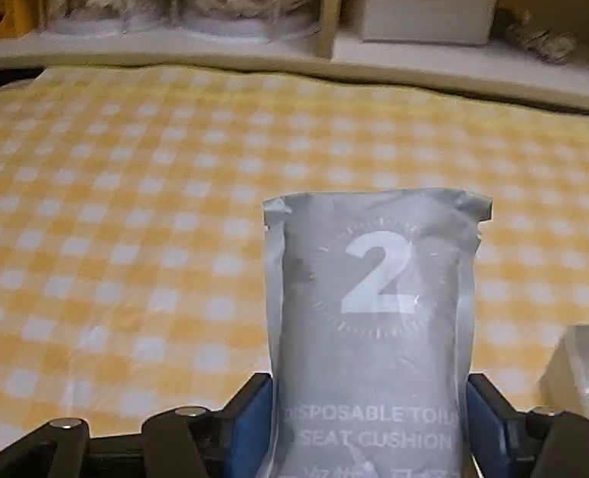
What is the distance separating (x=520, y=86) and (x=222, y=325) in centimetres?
47.3

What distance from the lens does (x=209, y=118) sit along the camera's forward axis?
0.559 metres

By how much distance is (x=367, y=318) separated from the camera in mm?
148

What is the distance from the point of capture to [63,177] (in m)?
0.476

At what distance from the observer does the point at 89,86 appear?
0.605 metres

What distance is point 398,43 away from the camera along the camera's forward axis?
0.692 metres

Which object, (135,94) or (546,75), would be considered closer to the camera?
(135,94)

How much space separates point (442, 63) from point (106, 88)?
0.394 metres

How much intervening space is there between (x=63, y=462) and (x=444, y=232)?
12.1 cm

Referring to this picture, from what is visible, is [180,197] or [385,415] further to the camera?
[180,197]

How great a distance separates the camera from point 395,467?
0.410 feet

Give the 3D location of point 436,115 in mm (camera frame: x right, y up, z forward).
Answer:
(148, 132, 583)

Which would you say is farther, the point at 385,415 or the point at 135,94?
the point at 135,94

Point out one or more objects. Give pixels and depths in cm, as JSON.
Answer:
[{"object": "grey pouch", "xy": [372, 330], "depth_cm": 14.7}, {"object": "yellow checked bed", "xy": [66, 246], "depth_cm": 41.5}]

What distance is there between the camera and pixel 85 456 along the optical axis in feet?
0.284

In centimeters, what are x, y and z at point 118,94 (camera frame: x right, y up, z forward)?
(-19.4, 15.6, 58.9)

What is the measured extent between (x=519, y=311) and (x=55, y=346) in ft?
1.084

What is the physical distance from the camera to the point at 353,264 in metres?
0.158
